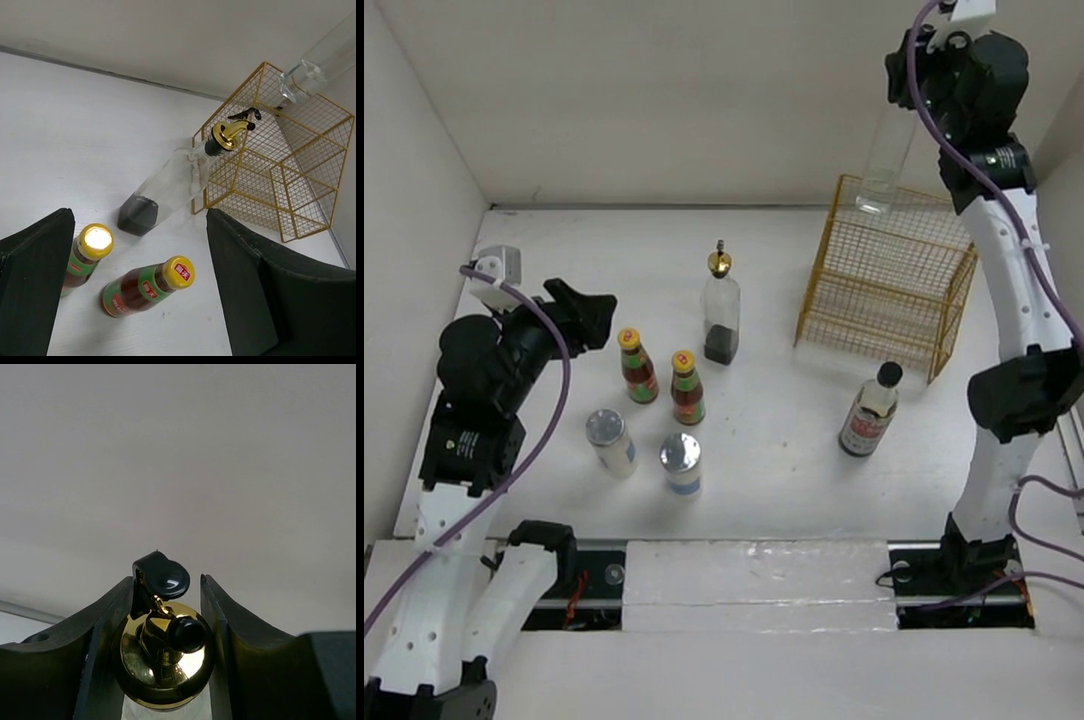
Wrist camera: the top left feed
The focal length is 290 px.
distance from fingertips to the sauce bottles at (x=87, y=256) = 5.5 inches
